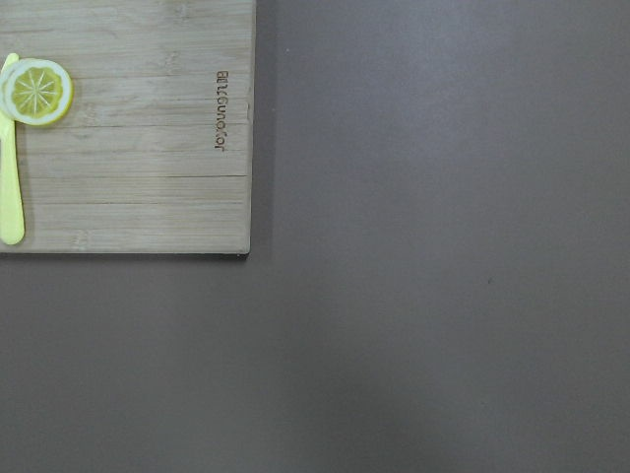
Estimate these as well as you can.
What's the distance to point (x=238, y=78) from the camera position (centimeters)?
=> 38.7 centimeters
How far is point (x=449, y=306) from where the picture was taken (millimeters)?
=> 368 millimeters
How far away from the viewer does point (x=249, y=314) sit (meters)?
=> 0.383 meters
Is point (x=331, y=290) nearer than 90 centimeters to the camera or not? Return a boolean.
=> True
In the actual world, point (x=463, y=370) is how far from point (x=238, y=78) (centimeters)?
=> 30.3 centimeters
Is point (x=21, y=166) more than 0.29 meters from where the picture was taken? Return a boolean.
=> True
